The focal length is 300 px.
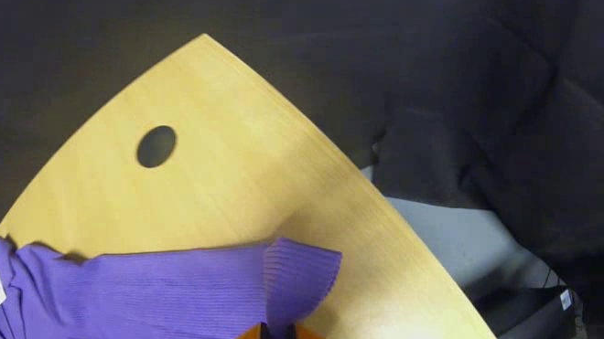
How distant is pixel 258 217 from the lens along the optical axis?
0.245 m

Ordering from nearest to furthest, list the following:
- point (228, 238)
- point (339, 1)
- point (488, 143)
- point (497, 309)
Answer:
point (228, 238), point (339, 1), point (497, 309), point (488, 143)

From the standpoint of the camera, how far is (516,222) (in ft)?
2.337

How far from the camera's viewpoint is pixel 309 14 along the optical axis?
41.6cm

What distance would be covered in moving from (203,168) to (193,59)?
18.9cm

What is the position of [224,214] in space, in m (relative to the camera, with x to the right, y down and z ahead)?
(-0.068, 0.044, 0.251)

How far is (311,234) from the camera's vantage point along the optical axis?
9.16 inches

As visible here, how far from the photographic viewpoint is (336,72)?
0.572 meters

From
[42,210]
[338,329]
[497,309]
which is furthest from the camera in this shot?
[497,309]

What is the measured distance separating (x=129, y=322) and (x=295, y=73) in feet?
1.716

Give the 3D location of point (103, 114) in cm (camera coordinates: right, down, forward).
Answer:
(-27.2, -9.9, 33.9)

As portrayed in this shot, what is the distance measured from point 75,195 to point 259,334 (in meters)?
0.320

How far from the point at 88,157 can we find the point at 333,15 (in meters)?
0.447

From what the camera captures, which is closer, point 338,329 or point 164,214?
point 338,329

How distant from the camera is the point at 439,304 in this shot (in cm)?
19.4

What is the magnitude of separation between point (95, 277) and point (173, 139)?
0.635 ft

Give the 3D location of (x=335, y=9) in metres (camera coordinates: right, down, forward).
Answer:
(0.063, -0.304, 0.419)

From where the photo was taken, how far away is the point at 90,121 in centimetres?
33.9

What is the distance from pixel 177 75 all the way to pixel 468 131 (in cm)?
70.9

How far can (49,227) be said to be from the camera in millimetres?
273

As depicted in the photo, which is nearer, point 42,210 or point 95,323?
point 95,323

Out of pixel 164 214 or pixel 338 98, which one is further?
pixel 338 98

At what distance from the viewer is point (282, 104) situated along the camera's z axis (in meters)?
0.289
